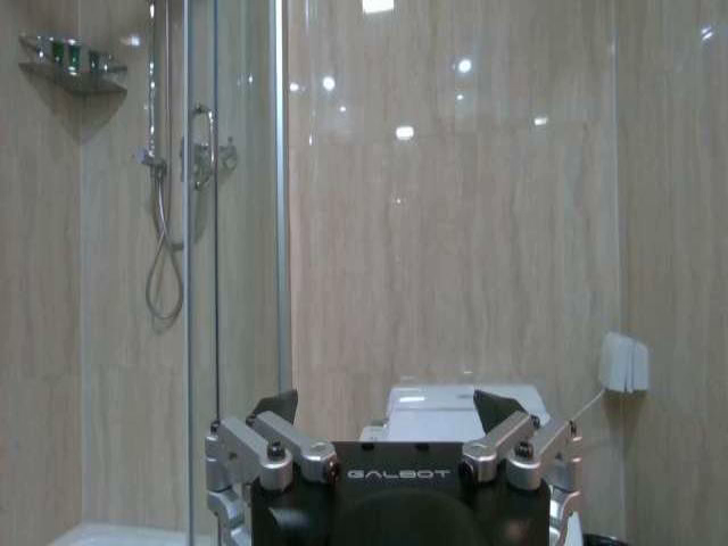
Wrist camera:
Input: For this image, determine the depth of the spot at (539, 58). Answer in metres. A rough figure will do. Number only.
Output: 1.19
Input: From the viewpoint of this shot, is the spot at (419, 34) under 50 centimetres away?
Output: no
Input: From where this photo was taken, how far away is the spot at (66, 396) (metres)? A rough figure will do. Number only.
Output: 1.37
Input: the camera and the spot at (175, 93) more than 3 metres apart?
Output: no
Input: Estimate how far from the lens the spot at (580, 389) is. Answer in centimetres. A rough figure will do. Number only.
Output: 115
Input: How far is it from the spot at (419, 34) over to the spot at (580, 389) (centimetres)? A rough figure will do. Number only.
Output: 101
